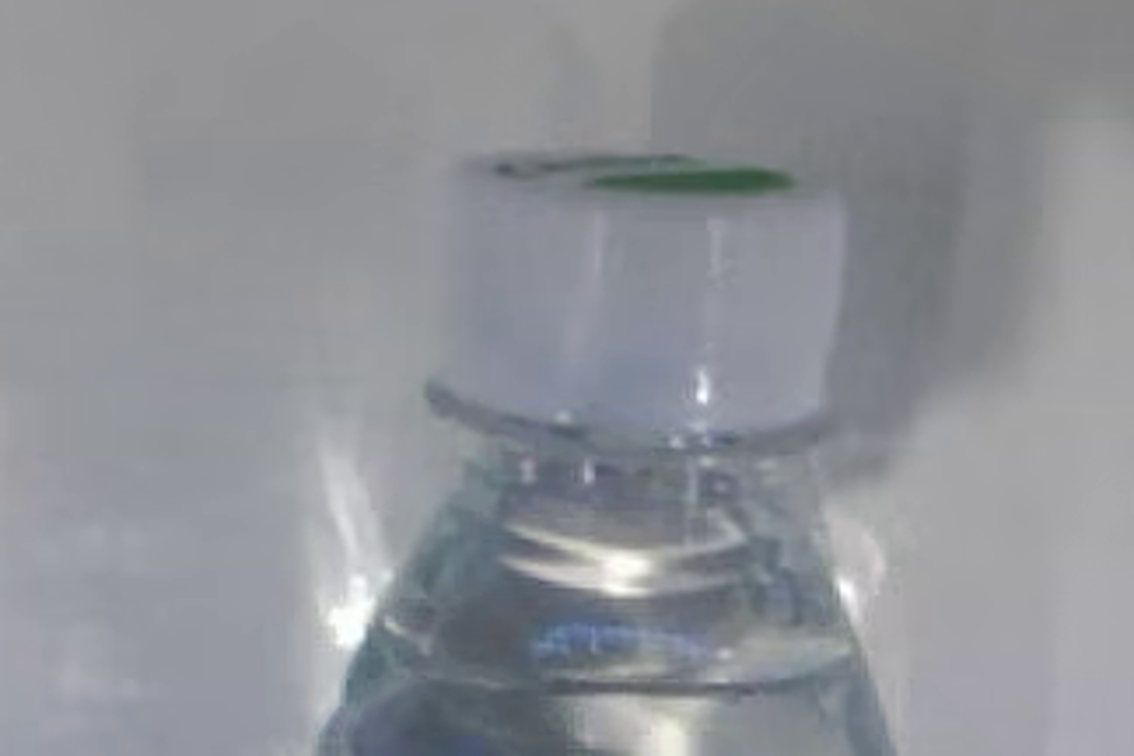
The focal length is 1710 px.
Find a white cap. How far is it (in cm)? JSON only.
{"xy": [638, 292], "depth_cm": 16.5}
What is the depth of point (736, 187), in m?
0.16
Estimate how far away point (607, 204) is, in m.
0.16
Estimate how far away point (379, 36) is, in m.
0.16
